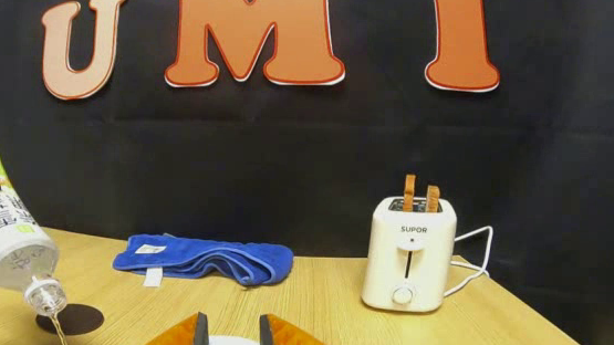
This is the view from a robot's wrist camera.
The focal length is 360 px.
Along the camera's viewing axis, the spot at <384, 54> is 588 mm out.
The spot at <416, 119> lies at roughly 602 mm from the camera.
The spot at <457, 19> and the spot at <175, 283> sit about 725 mm from each other.
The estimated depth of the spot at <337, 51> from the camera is 599 mm.
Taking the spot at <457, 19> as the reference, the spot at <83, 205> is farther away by 153 mm.
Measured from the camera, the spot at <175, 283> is 530 mm away.
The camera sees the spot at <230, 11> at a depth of 615 mm.
